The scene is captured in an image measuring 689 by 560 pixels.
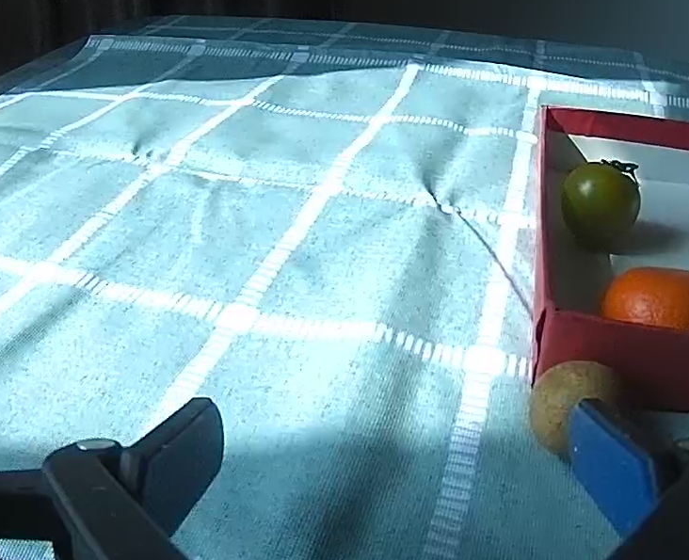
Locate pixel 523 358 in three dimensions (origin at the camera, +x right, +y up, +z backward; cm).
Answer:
(6.0, -2.7, -23.0)

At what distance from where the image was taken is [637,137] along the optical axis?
0.340 metres

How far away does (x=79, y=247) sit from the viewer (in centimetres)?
28.8

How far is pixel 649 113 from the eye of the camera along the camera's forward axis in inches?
17.36

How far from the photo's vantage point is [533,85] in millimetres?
477

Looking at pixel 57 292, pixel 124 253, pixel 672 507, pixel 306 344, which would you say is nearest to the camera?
pixel 672 507

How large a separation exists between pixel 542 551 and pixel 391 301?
11.4 centimetres

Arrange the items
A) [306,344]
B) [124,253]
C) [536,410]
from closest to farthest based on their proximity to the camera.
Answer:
[536,410], [306,344], [124,253]

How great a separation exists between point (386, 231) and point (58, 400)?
0.507ft

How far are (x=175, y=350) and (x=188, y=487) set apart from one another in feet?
0.372

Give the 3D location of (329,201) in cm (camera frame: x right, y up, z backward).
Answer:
(-0.7, 3.6, -32.3)

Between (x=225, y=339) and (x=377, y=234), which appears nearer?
(x=225, y=339)

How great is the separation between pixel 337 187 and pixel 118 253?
10.9cm

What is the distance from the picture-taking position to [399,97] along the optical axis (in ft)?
1.460

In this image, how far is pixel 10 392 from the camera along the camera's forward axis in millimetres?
211

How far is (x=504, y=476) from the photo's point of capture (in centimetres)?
18.7

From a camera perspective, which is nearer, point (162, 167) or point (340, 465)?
point (340, 465)

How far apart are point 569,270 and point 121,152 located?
245 mm

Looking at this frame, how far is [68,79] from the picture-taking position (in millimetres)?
495

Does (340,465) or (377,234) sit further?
(377,234)

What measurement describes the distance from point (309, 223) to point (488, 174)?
0.338ft

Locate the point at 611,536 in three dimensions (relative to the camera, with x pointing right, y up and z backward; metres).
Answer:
(0.069, -0.069, -0.168)

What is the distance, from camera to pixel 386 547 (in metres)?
0.167
